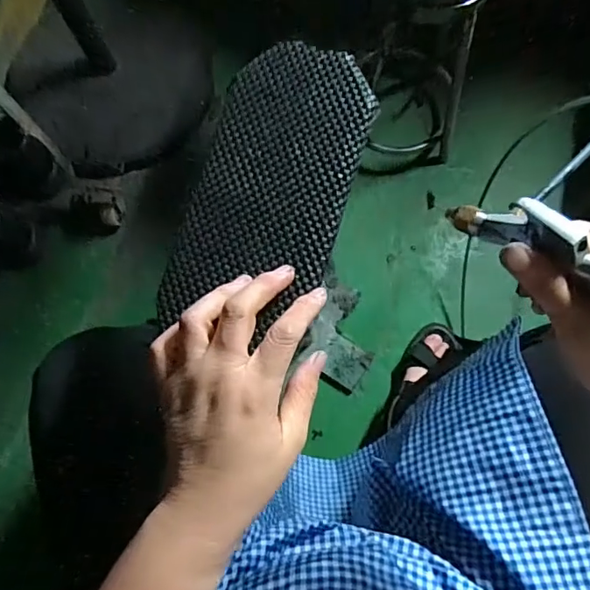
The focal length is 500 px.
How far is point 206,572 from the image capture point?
0.916ft

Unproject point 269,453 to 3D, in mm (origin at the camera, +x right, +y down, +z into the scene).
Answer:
(-15, 89, 283)

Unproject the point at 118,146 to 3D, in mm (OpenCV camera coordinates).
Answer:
(-397, -334, 1124)

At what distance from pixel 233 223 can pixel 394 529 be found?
402mm

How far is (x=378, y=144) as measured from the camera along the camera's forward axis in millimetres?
1063

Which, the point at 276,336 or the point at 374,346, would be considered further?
the point at 374,346

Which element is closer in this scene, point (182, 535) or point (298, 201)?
point (182, 535)

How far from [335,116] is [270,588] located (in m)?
0.369

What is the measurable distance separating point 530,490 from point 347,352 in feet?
1.759

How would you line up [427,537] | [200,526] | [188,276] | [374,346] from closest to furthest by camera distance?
[200,526], [188,276], [427,537], [374,346]

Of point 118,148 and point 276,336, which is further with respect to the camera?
point 118,148

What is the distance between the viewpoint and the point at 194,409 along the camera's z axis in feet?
0.936

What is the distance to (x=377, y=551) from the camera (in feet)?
1.452

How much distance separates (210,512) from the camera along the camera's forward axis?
0.904 feet

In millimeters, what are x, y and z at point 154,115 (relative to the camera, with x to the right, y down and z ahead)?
(-325, -416, 1154)

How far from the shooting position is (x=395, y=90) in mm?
1062

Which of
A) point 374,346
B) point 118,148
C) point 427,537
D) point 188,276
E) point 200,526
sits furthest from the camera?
point 118,148

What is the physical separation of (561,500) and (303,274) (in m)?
0.327

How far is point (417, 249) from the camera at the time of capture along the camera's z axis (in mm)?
1034

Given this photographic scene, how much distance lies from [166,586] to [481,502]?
1.022ft

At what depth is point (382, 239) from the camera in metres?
1.042

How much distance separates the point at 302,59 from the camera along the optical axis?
35.8 cm

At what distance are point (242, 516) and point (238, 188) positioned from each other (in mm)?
206
